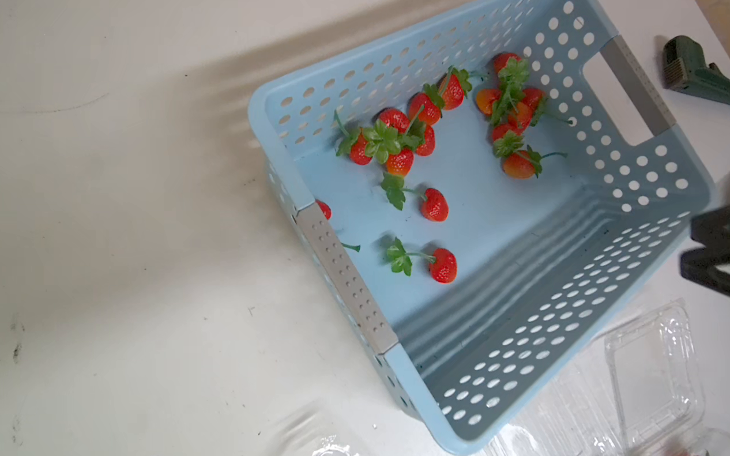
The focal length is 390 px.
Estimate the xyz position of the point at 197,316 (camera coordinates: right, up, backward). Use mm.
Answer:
(-107, -54, -245)

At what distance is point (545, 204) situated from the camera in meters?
0.351

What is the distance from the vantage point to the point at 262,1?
330 millimetres

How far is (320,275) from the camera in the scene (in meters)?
0.275

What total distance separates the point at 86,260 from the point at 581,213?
0.393 meters

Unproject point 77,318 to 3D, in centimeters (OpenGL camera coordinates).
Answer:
(-17.0, -5.1, -22.6)

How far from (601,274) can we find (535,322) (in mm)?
66

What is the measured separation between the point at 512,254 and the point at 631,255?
0.084 metres

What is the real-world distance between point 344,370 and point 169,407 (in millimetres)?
109

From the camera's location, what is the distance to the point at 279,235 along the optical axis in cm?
27.5

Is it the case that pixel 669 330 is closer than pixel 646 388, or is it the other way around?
pixel 646 388

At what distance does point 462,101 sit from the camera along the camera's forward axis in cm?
33.9

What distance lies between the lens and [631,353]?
1.097 ft

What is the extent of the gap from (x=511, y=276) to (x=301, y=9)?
273 mm

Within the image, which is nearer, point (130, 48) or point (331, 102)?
point (331, 102)

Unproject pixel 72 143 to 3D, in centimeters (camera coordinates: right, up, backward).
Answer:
(-18.9, 5.0, -25.5)

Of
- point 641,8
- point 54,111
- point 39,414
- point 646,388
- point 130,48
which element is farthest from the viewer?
point 641,8

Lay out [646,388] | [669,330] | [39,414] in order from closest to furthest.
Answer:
[39,414] → [646,388] → [669,330]

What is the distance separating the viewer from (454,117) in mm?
348

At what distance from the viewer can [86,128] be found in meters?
0.260

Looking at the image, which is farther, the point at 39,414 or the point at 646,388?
the point at 646,388

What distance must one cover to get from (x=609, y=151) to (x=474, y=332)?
19.2cm

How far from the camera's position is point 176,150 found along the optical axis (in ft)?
0.895
